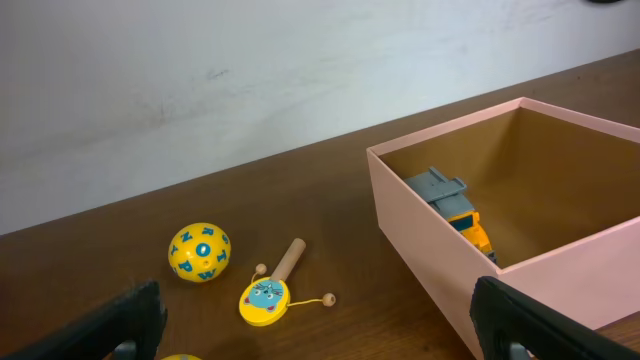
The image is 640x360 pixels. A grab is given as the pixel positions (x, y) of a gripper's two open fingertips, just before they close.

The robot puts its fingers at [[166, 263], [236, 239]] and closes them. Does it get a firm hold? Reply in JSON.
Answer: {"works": true}

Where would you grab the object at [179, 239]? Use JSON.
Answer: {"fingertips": [[162, 275], [236, 233]]}

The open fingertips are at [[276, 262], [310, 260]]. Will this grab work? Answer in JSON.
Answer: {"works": true}

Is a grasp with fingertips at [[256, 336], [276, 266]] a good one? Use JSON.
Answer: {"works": false, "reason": "slips"}

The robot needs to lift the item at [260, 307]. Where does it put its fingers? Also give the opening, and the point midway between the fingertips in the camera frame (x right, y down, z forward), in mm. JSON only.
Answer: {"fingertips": [[235, 296], [302, 283]], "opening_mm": 71, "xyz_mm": [-53, 111, 329]}

